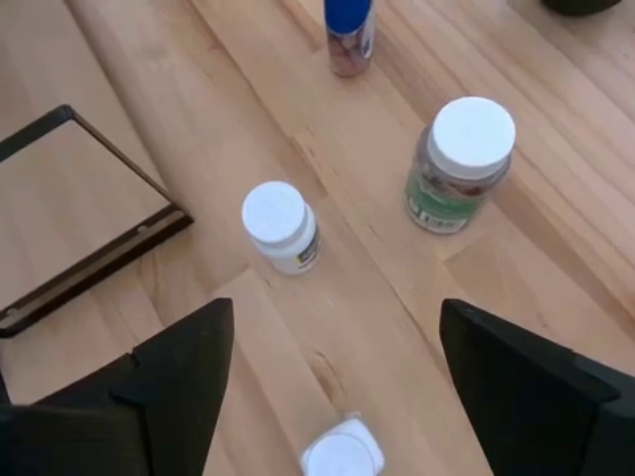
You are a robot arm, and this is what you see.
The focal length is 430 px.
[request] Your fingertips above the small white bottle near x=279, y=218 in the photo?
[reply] no
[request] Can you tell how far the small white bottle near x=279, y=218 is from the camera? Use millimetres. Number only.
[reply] 288
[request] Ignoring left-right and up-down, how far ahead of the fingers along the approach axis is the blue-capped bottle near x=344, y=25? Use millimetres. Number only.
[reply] 299
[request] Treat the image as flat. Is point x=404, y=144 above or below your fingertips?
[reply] above
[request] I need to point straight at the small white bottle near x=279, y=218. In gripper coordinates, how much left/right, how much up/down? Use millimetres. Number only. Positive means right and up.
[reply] [-25, -30]
